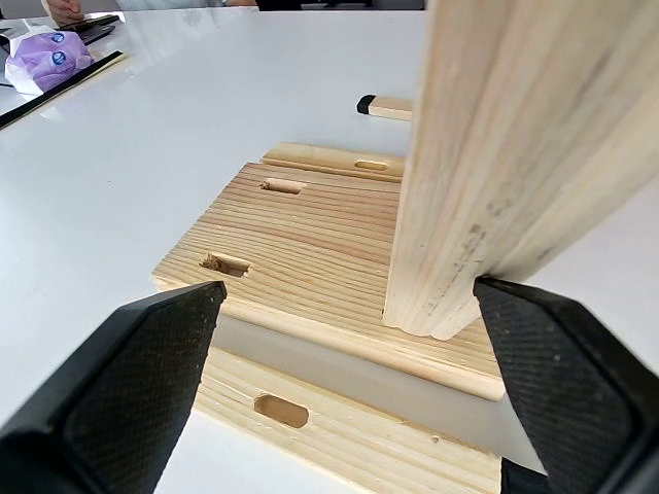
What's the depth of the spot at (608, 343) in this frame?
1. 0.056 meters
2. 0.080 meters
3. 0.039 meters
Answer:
1.
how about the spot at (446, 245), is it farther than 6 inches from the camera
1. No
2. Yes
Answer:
1.
